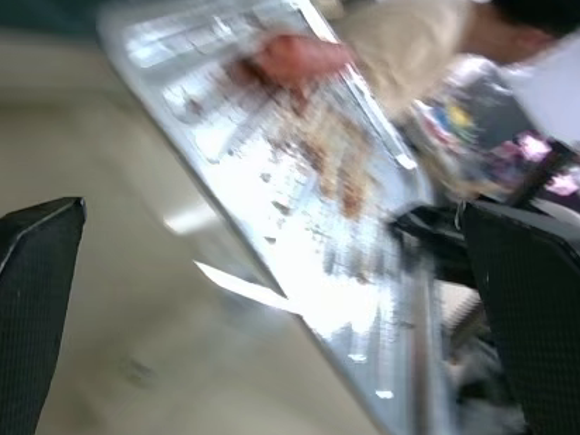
pixel <187, 324> distance from viewpoint - 242 mm
pixel <521, 238>/pixel <332, 149> closer to camera - pixel <521, 238>
depth to pixel <352, 89> - 330 mm
pixel <211, 411> ↔ pixel <272, 134> distance - 116 mm
